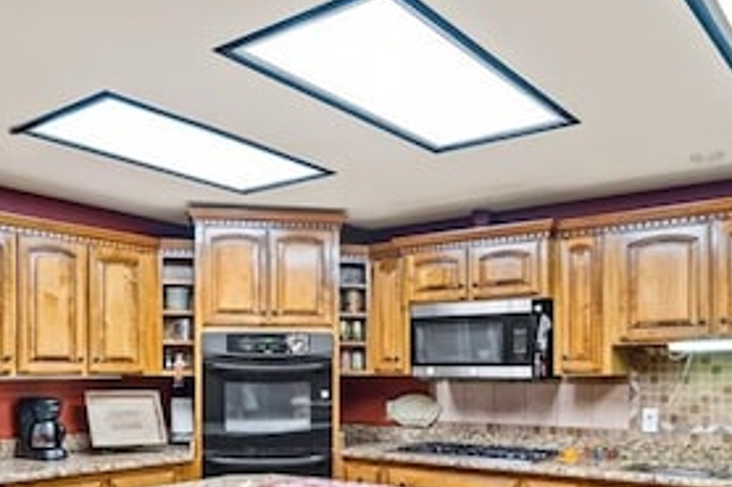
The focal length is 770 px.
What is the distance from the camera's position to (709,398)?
3.83 meters

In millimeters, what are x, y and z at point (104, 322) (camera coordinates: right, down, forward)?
(-1434, 449, 4235)

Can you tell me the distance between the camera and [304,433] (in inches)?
171

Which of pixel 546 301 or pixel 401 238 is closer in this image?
pixel 546 301

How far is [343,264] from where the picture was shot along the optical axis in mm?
4908

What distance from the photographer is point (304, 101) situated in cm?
281

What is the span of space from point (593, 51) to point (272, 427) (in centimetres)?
276

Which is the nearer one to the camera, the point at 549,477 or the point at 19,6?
the point at 19,6

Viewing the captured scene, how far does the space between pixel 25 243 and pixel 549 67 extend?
109 inches

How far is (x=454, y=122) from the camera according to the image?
3.09 metres

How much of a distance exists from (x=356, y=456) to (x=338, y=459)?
11cm

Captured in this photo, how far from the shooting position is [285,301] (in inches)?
175

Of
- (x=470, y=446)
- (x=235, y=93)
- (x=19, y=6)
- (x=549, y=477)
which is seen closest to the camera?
(x=19, y=6)

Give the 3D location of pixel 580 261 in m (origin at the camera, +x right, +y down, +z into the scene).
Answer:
(1.13, 0.11, 4.08)

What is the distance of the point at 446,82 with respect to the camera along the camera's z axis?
2.68 metres

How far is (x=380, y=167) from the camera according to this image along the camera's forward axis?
3.68 meters

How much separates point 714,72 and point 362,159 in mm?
1519

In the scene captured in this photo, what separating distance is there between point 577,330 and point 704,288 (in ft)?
2.17

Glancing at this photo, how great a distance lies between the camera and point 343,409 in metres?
5.25

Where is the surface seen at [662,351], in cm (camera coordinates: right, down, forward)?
(157, 58, 402)

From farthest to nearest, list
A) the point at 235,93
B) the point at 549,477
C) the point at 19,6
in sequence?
the point at 549,477 > the point at 235,93 > the point at 19,6

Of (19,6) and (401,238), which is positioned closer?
(19,6)

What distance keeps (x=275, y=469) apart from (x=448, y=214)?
1876 mm
